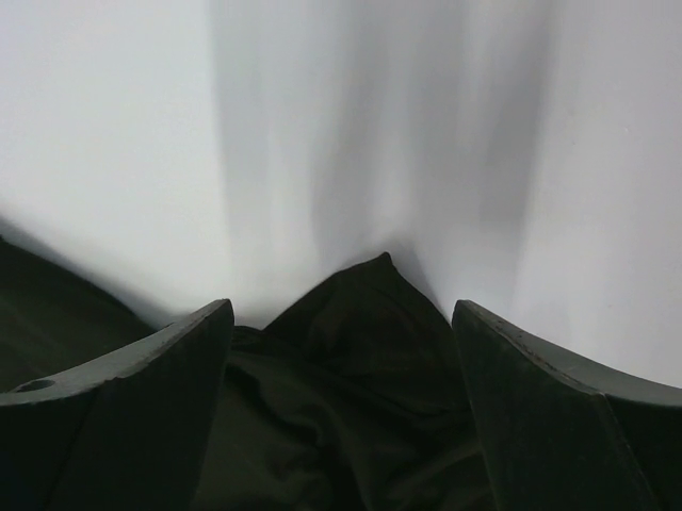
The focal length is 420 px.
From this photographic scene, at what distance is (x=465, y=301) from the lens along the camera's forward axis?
14.0cm

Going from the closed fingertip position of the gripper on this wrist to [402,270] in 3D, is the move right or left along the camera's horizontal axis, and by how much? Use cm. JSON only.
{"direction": "right", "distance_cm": 2.8}

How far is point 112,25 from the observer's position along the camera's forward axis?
0.209m

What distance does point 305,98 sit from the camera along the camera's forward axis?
0.190 metres

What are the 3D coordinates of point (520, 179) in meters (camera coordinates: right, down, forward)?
(0.073, -0.033, 0.173)

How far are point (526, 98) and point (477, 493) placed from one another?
0.600 ft

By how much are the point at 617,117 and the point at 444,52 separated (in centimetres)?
7.1

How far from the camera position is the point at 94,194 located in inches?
9.56

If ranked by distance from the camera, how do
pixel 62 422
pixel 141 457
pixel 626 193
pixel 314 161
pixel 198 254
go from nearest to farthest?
pixel 62 422 < pixel 141 457 < pixel 626 193 < pixel 314 161 < pixel 198 254

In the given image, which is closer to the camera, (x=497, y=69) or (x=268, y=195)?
(x=497, y=69)

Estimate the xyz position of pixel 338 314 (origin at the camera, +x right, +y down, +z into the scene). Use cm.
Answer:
(-0.4, 2.7, 20.2)

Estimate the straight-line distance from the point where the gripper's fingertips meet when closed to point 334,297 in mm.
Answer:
53

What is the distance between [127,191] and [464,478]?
23.5cm

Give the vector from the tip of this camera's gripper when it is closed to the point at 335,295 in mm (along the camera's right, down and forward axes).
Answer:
(-4, 1, 53)

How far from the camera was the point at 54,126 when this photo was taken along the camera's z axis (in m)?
0.237

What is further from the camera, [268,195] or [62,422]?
[268,195]

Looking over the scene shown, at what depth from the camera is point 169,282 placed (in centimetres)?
24.4

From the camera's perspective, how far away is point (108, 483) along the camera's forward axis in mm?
74

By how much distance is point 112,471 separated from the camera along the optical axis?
7.3 cm

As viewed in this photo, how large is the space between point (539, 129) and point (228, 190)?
14.8 centimetres

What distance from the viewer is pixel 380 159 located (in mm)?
188

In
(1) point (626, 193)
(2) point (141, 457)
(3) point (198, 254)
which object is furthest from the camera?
(3) point (198, 254)

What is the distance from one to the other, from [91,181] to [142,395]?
0.670 ft

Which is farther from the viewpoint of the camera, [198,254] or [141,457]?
[198,254]

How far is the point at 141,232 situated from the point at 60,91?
0.089 m

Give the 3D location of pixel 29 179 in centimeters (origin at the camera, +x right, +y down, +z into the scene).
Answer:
(-19.6, -4.9, 25.5)

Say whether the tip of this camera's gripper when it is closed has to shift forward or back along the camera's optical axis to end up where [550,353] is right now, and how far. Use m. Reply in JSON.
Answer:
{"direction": "back", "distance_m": 0.058}
